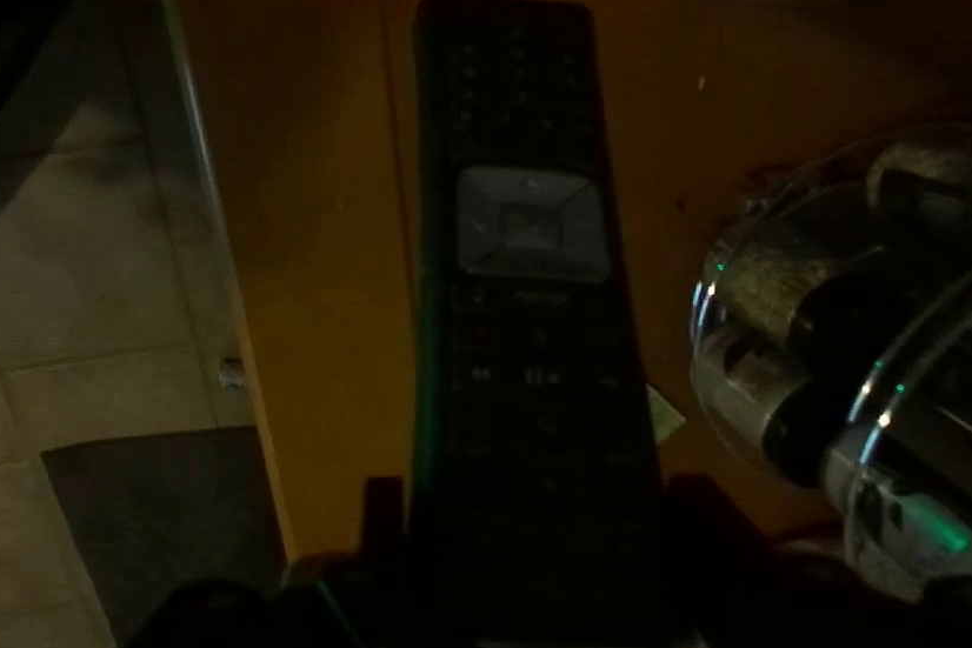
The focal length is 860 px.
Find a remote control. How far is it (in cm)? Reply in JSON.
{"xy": [537, 468], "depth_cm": 15.8}
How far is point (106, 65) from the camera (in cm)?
117.7
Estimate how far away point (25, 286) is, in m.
1.320
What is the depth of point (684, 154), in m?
0.399
